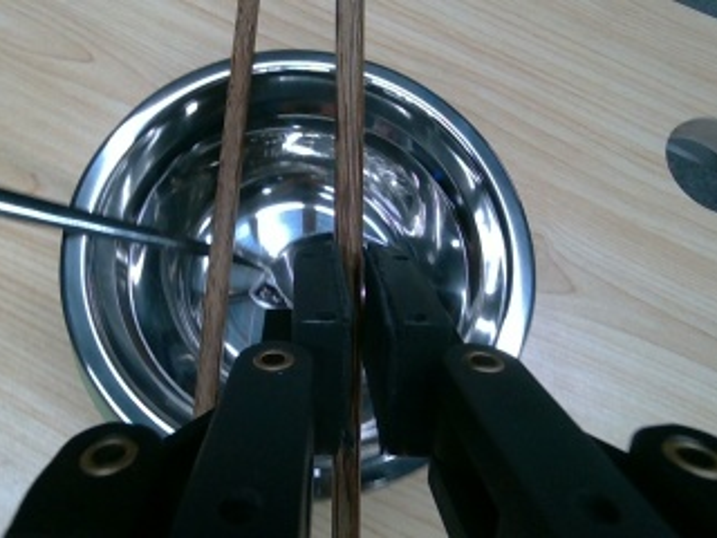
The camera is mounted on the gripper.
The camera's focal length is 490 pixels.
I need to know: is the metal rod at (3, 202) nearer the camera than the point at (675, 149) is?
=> Yes.
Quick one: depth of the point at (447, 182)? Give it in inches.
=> Around 6.6 inches.
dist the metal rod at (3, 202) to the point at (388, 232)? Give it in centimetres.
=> Around 12.2 centimetres.
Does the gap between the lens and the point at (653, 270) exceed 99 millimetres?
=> Yes.
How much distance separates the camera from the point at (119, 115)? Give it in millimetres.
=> Around 202 millimetres.
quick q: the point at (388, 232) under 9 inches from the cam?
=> Yes.
